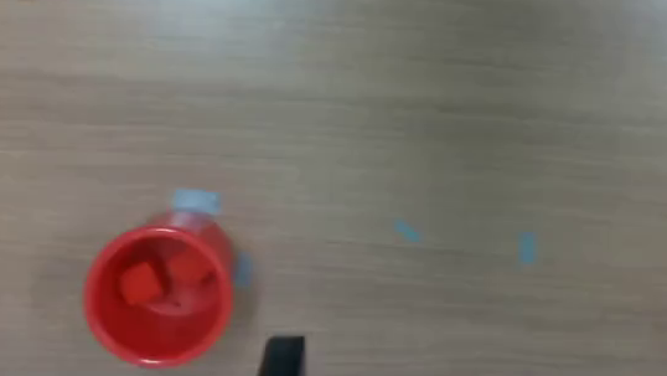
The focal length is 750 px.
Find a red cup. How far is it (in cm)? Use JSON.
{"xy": [159, 284], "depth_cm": 54.1}
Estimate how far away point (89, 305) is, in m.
0.497
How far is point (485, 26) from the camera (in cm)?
55.9
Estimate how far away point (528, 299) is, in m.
0.585
